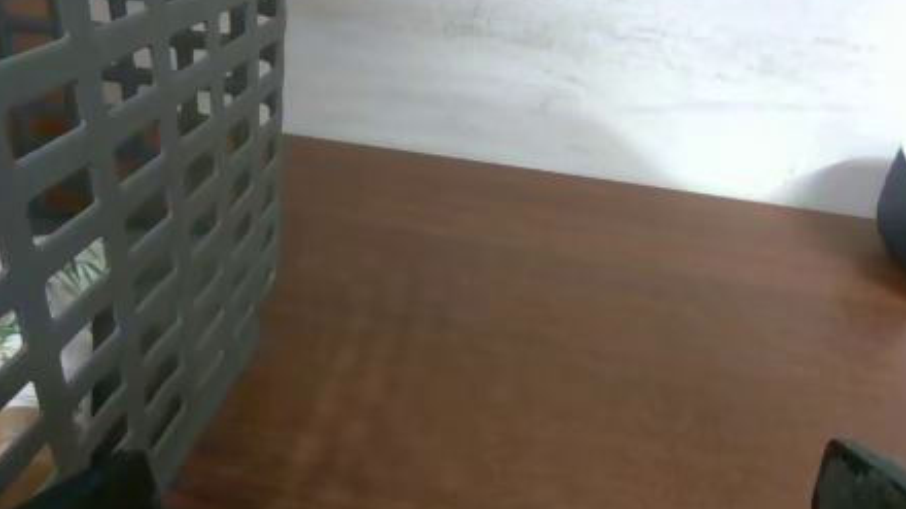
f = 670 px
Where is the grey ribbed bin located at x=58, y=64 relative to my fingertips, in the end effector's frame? 0.106m left, 0.040m up, 0.094m forward
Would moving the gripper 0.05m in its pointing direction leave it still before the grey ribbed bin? yes
